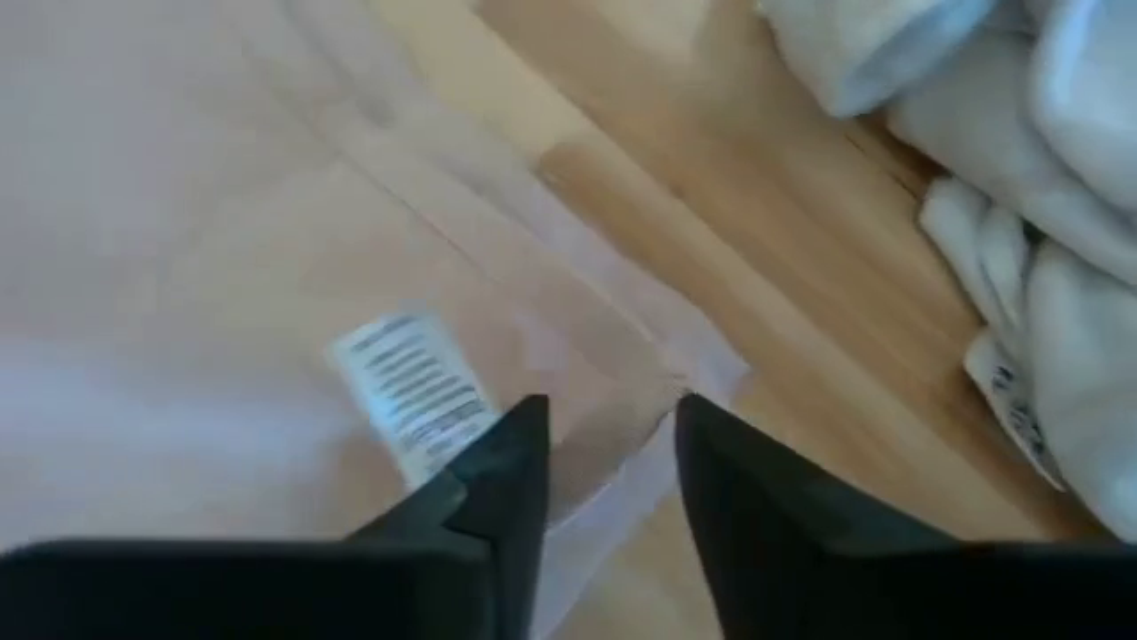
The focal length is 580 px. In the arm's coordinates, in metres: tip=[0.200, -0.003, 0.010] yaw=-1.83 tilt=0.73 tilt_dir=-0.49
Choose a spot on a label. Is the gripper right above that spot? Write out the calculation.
Label: at (413, 395)
Going straight down, the gripper lands at: (583, 440)
Gap right in the image ~ -0.041 m
Gap up in the image ~ 0.009 m
Image right, in the arm's axes = (cos(yaw), sin(yaw)) = (cos(-1.83), sin(-1.83)) = (-0.256, -0.967)
Image up, in the arm's axes = (-sin(yaw), cos(yaw)) = (0.967, -0.256)
Move = gap right * image right + gap up * image up = -0.041 * (-0.256, -0.967) + 0.009 * (0.967, -0.256) = (0.019, 0.037) m
Goal = tip + move = (0.200, -0.003) + (0.019, 0.037) = (0.219, 0.034) m
Length of the move = sqrt(0.019**2 + 0.037**2) = 0.042 m
Lined up (within 0.02 m)? 0.042 >= 0.02, so no
